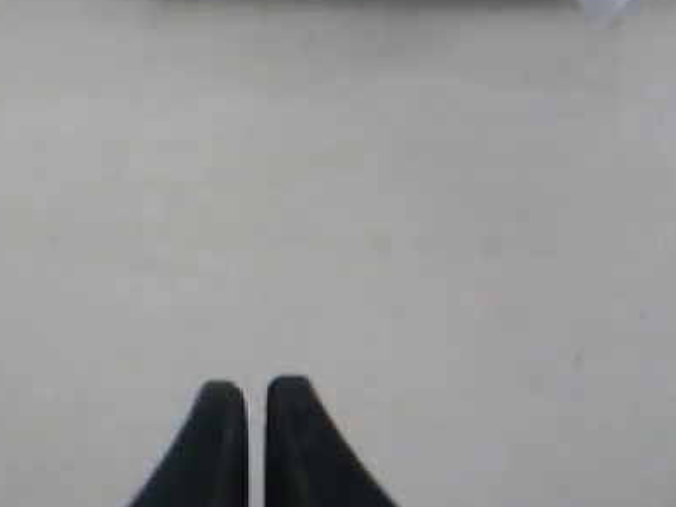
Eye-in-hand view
- Need to know if the surface at (661, 273) is further from the camera than the surface at (304, 428). Return a boolean.
= true
- need distance the surface at (235, 283) to the surface at (304, 428)
Measure in inches.
= 13.7
- Estimate how far from the lens the surface at (492, 133) is. Measure in inches.
= 16.9
- Find the distance between the surface at (290, 268) and the camera. Measure in inches.
= 17.2
- Find the distance between the surface at (187, 264) and the surface at (290, 268). Measure in inches.
= 2.5
- Please tell me the depth of the surface at (594, 81) as seen from the camera. Measure in inches.
= 16.6
